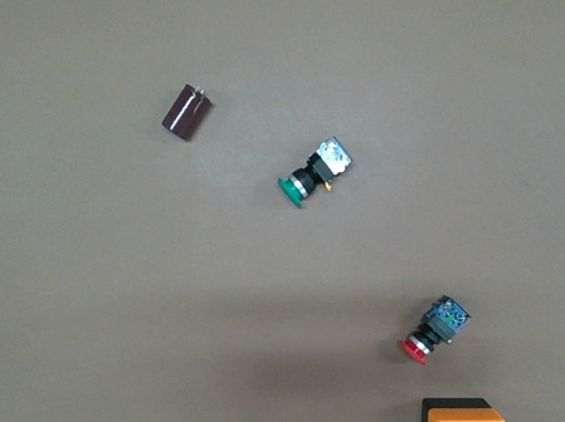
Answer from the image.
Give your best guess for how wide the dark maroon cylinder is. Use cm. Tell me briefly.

About 3.2 cm.

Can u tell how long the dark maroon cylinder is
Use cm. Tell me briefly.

Best guess, 5.6 cm.

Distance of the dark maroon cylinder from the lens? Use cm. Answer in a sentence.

The depth is 51.0 cm.

